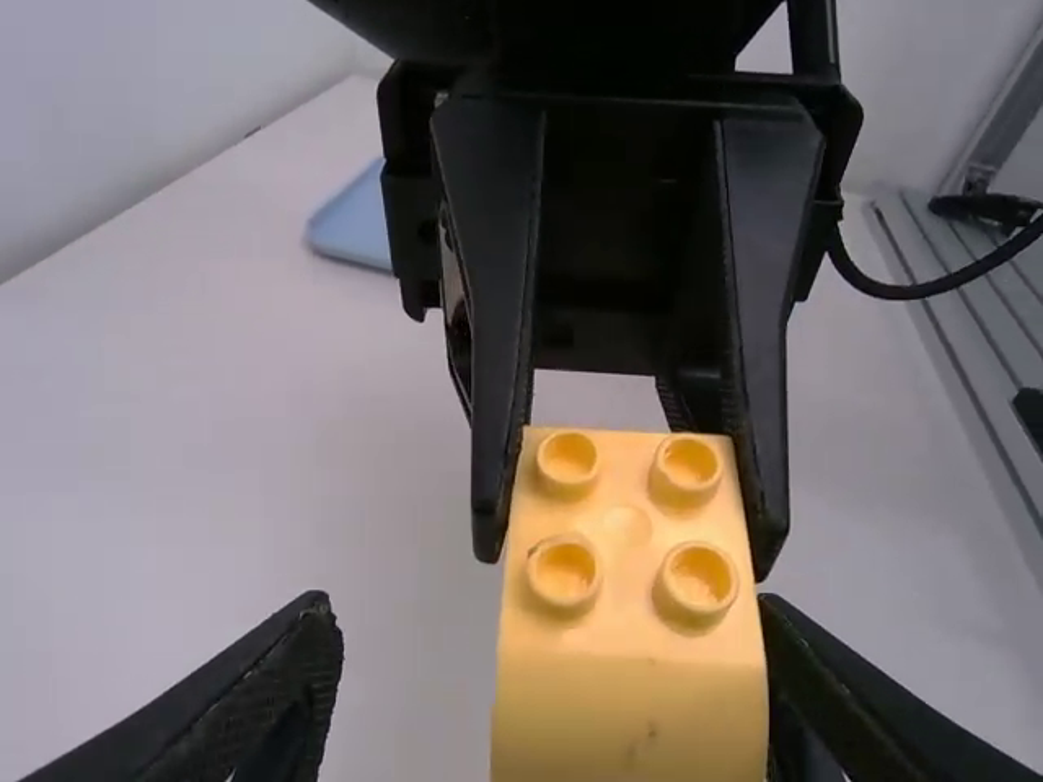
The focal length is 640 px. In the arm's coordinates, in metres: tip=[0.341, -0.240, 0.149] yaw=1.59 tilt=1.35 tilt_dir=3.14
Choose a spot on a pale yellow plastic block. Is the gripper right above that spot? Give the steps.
Pale yellow plastic block: at (628, 637)
Going straight down, the gripper lands at: (538, 628)
Offset right in the picture ≈ 0.008 m
Offset up in the picture ≈ -0.013 m
Picture right, in the arm's axes = (cos(yaw), sin(yaw)) = (cos(1.59), sin(1.59)) = (-0.019, 1.000)
Picture up, in the arm's axes = (-sin(yaw), cos(yaw)) = (-1.000, -0.019)
Move = offset right × picture right + offset up × picture up = 0.008 × (-0.019, 1.000) + (-0.013) × (-1.000, -0.019) = (0.013, 0.008) m
Target = tip + move = (0.341, -0.240) + (0.013, 0.008) = (0.354, -0.232) m
Distance to move = √(0.013² + 0.008²) = 0.015 m
Lined up (within 0.02 m)? 0.015 < 0.02, so yes
